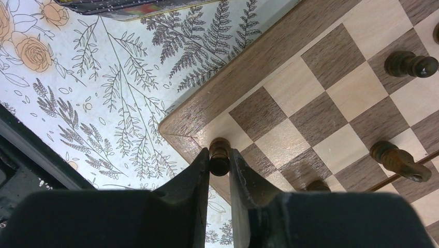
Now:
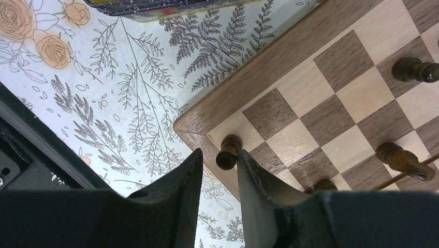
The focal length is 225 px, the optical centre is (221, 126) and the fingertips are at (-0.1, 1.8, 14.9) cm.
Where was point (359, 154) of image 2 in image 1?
[352, 154]
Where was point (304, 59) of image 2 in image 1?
[291, 55]
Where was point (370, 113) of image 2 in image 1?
[363, 111]
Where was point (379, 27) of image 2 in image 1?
[370, 20]
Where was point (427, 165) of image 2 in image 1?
[422, 165]
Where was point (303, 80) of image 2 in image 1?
[291, 78]
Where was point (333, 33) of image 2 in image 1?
[321, 27]
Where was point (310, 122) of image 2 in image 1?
[300, 121]
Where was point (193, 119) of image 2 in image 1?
[178, 120]
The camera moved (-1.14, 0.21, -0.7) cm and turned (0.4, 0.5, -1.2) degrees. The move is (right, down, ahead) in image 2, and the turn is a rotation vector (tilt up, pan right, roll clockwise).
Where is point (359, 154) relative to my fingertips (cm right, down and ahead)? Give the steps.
In image 1: (352, 154)
Lens distortion: small
Corrected for the turn = (352, 154) rotated by (-0.4, -0.5, 1.2) degrees = (349, 158)
Shift in x = 349 − 359 = -10 px
Pixels from centre = 349 − 221 = 128 px
Depth = (focal length × move right − pixels from centre × move ahead) / shift = (225 × (-1.14) − 128 × (-0.7)) / (-10) = (-256.5 − (-89.6)) / (-10) = -166.9 / (-10) = 16.7 cm
Right of the camera = (x − centre x) × depth / focal length = (359 − 221) × 16.7 / 225 = 10.2 cm
Down from the camera = (y − centre y) × depth / focal length = (154 − 126) × 16.7 / 225 = 2.1 cm
From the fingertips = (right, down, depth) − fingertips = (10.2, 2.1, 16.7) − (-0.1, 1.8, 14.9) = (10.3, 0.3, 1.8) cm
Between the fingers? no
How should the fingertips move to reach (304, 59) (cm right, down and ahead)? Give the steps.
In image 1: (291, 55)
Lens distortion: small
Corrected for the turn = (291, 55) rotated by (-0.4, -0.5, 1.2) degrees = (290, 58)
Shift in x = 290 − 304 = -14 px
Pixels from centre = 290 − 221 = 69 px
Depth = (focal length × move right − pixels from centre × move ahead) / shift = (225 × (-1.14) − 69 × (-0.7)) / (-14) = (-256.5 − (-48.3)) / (-14) = -208.2 / (-14) = 14.9 cm
Right of the camera = (x − centre x) × depth / focal length = (304 − 221) × 14.9 / 225 = 5.5 cm
Down from the camera = (y − centre y) × depth / focal length = (59 − 126) × 14.9 / 225 = -4.4 cm
From the fingertips = (right, down, depth) − fingertips = (5.5, -4.4, 14.9) − (-0.1, 1.8, 14.9) = (5.6, -6.2, 0.0) cm
Between the fingers? no
